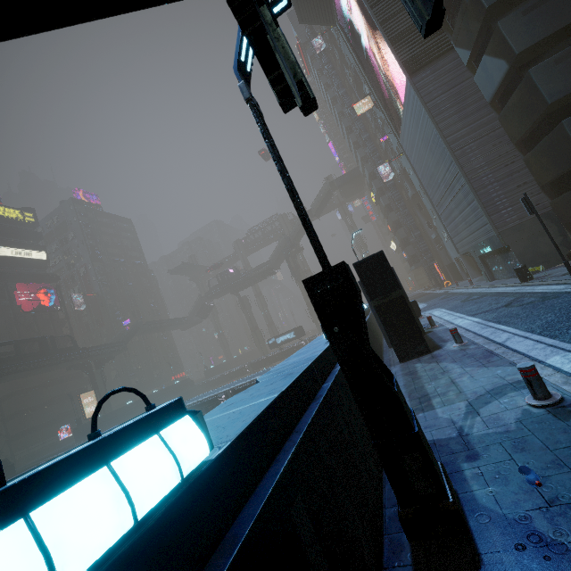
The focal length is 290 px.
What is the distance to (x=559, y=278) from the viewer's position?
12586mm

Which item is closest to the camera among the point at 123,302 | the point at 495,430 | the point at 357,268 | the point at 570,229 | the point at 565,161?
the point at 495,430

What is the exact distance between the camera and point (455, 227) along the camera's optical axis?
2398 cm

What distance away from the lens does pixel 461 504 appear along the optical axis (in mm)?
3225

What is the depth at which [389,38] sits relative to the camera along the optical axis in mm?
19672

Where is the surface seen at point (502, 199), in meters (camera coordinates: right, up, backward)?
(13.21, 5.23, -17.36)

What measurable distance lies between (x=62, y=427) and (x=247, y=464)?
2386 inches

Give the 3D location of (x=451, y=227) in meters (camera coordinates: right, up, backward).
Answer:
(14.48, 5.01, -24.84)

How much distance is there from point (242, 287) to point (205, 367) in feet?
74.4

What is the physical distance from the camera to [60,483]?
1.04 metres

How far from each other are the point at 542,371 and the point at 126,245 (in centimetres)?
8650

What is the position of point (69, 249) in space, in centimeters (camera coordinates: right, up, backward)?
(-4954, 827, -6538)

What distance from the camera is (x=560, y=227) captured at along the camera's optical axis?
1644 centimetres

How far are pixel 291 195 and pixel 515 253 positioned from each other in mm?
19198

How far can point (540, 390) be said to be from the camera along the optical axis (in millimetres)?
4383

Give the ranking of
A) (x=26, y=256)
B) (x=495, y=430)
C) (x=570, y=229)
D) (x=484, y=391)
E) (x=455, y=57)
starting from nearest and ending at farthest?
1. (x=495, y=430)
2. (x=484, y=391)
3. (x=570, y=229)
4. (x=455, y=57)
5. (x=26, y=256)

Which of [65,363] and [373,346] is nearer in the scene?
[373,346]

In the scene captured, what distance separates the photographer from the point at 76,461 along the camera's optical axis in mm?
1111

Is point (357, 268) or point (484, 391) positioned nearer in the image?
point (484, 391)

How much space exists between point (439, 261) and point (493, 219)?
2612 cm

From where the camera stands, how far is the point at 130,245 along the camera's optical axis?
78250 mm

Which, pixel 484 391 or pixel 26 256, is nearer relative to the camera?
pixel 484 391

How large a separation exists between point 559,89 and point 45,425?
6768cm
